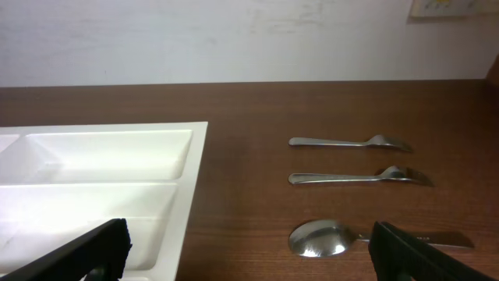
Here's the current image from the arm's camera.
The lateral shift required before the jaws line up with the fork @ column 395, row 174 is 0.20 meters right.
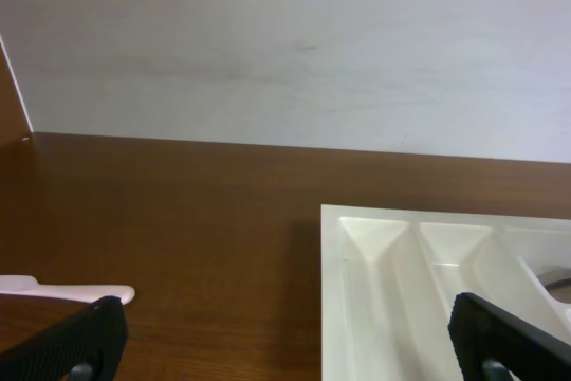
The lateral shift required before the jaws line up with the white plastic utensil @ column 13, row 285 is 0.26 meters left.
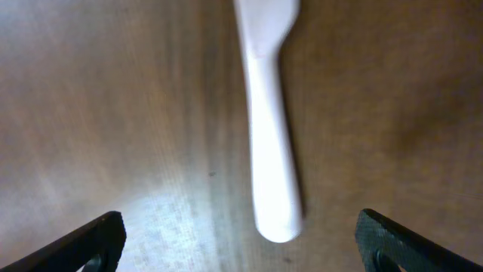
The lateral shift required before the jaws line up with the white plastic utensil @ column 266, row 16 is 0.01 meters right.
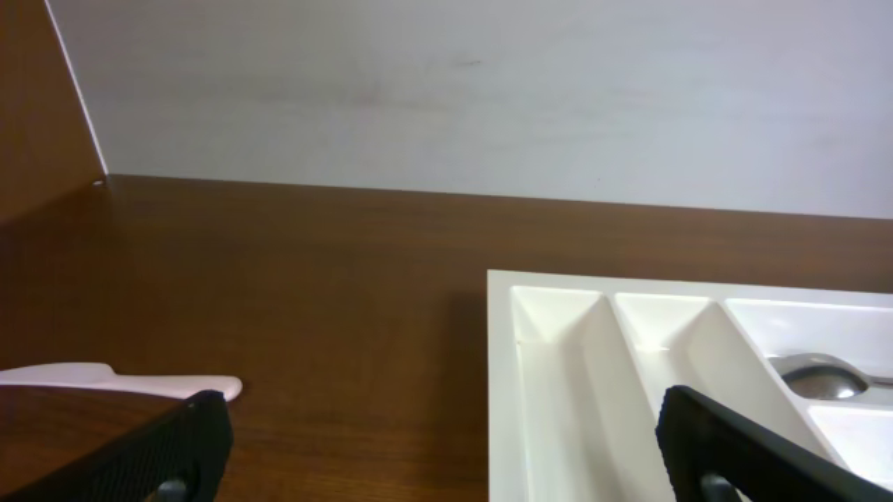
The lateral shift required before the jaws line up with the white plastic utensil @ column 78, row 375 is 0.26 meters left.
